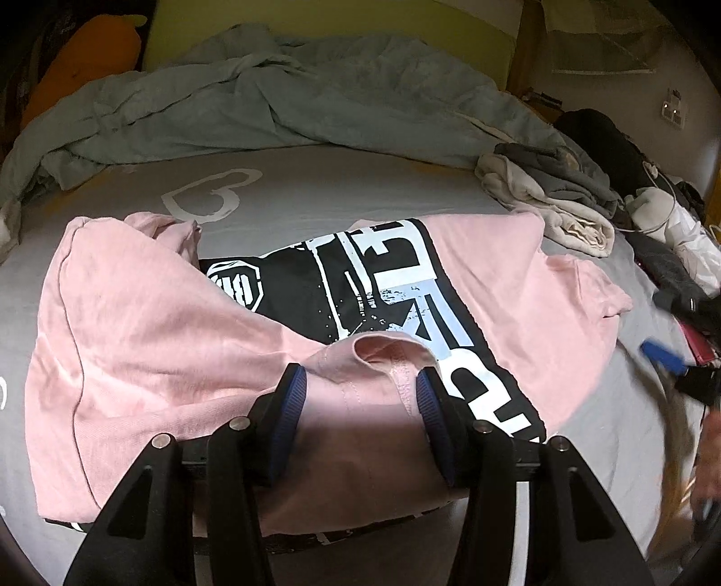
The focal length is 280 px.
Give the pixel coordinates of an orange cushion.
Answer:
(85, 59)

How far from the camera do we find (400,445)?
9.3 cm

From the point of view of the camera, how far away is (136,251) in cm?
8.7

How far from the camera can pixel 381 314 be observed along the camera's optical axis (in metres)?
0.147

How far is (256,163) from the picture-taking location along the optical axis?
32.1 cm

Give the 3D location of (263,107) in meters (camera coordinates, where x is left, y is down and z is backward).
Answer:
(0.153, -0.313, -0.345)

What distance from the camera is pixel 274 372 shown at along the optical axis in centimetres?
11.3

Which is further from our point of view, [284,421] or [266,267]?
[266,267]

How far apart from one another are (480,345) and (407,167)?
1.023 ft

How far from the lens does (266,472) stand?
0.061 metres

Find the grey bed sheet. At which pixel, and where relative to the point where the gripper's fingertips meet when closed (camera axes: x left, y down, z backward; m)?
[315,189], offset (0.045, -0.153, -0.143)

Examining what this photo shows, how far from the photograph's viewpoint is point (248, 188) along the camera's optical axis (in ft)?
0.873

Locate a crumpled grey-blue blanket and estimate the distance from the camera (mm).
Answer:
[293, 99], 345 mm

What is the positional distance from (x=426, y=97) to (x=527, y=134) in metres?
0.244

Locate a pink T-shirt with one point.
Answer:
(148,343)

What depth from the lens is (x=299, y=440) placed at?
92mm

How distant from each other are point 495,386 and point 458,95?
666mm

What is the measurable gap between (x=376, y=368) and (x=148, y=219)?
13.3cm

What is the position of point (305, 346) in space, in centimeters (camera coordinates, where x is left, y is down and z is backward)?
(2.5, 2.1, -12.6)

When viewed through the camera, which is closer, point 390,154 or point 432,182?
point 432,182
